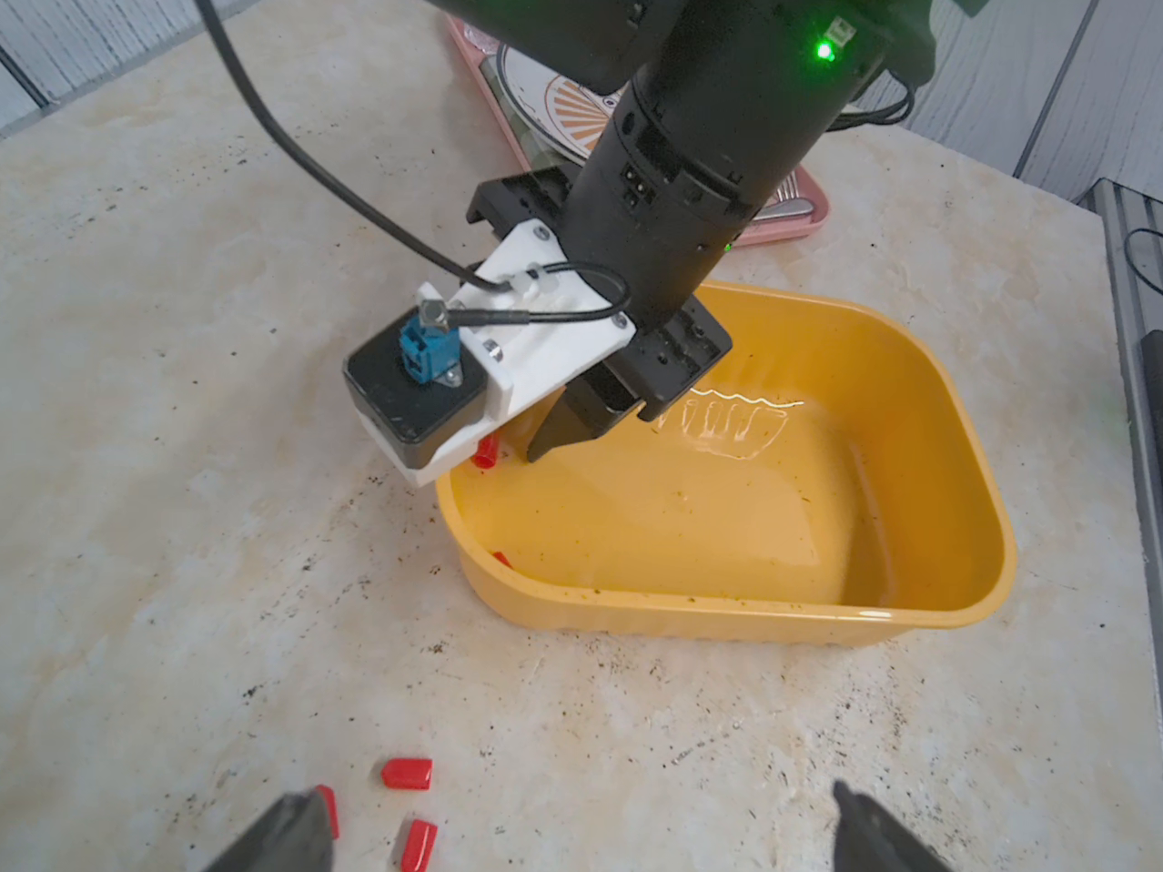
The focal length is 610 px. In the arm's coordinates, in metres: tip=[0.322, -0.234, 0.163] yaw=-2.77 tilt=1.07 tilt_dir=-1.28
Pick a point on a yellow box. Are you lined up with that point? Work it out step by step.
Yellow box: at (800, 511)
Going straight down, the gripper lands at: (490, 860)
Error right in the picture ≈ 0.151 m
Error up in the picture ≈ 0.146 m
Picture right, in the arm's axes = (cos(yaw), sin(yaw)) = (cos(-2.77), sin(-2.77)) = (-0.932, -0.363)
Picture up, in the arm's axes = (-sin(yaw), cos(yaw)) = (0.363, -0.932)
Move = error right · picture right + error up · picture up = 0.151 · (-0.932, -0.363) + 0.146 · (0.363, -0.932) = (-0.088, -0.191) m
Goal = tip + move = (0.322, -0.234) + (-0.088, -0.191) = (0.234, -0.425) m
Distance to move = √((-0.088)² + (-0.191)²) = 0.210 m
Lined up (within 0.02 m)? 0.210 ≥ 0.02, so no
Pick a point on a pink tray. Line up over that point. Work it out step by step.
Pink tray: at (793, 226)
Going straight down, the gripper lands at: (490, 860)
Error right in the picture ≈ 0.196 m
Error up in the picture ≈ 0.367 m
Picture right, in the arm's axes = (cos(yaw), sin(yaw)) = (cos(-2.77), sin(-2.77)) = (-0.932, -0.363)
Picture up, in the arm's axes = (-sin(yaw), cos(yaw)) = (0.363, -0.932)
Move = error right · picture right + error up · picture up = 0.196 · (-0.932, -0.363) + 0.367 · (0.363, -0.932) = (-0.049, -0.413) m
Goal = tip + move = (0.322, -0.234) + (-0.049, -0.413) = (0.273, -0.647) m
Distance to move = √((-0.049)² + (-0.413)²) = 0.416 m
Lined up already (within 0.02 m)? 0.416 ≥ 0.02, so no
